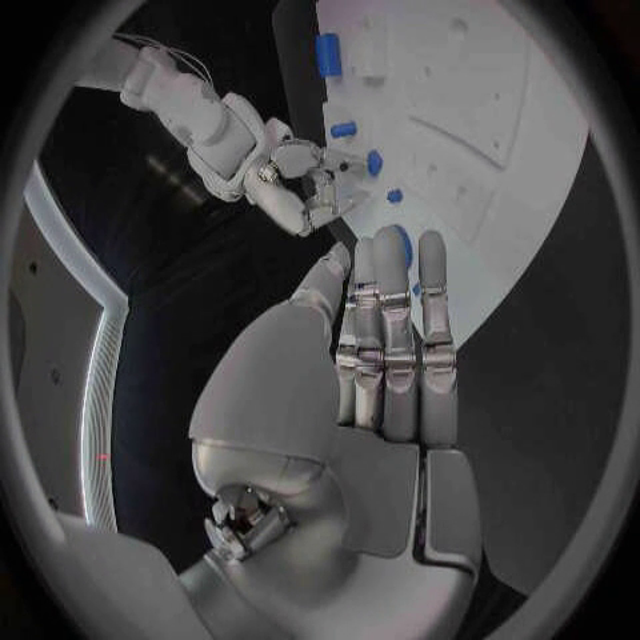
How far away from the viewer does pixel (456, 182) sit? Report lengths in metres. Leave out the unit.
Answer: 0.123
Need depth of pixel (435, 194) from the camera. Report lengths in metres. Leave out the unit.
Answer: 0.157
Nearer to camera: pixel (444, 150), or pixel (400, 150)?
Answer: pixel (444, 150)
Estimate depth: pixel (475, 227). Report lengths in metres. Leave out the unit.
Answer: 0.127
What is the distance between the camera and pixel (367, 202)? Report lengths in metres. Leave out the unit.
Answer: 0.296
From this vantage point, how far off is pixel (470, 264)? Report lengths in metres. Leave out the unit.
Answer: 0.153
